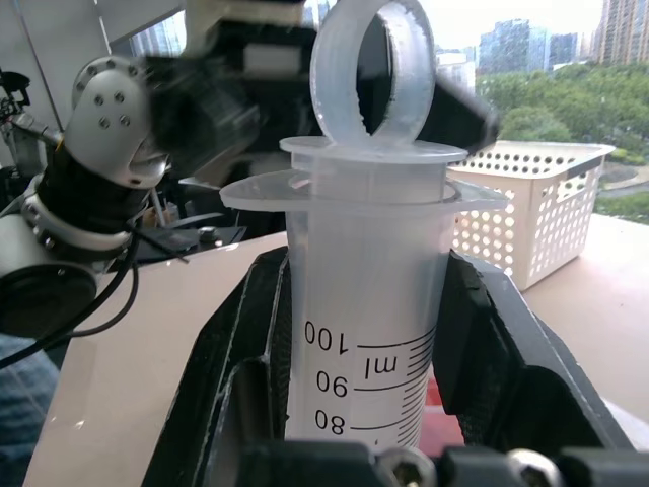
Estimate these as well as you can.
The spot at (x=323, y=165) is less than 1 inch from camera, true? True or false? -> false
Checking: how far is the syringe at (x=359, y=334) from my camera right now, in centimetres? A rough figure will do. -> The syringe at (x=359, y=334) appears at a camera distance of 8 centimetres.
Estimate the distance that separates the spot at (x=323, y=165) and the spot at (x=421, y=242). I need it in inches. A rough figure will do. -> In the real scene, the spot at (x=323, y=165) and the spot at (x=421, y=242) are separated by 1 inch, point to point.
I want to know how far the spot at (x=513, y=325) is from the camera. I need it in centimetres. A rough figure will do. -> The z-distance from the camera to the spot at (x=513, y=325) is 6 centimetres.
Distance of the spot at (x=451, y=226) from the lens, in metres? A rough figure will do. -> The spot at (x=451, y=226) sits 0.08 metres from the camera.
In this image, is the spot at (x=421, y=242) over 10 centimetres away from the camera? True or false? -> false
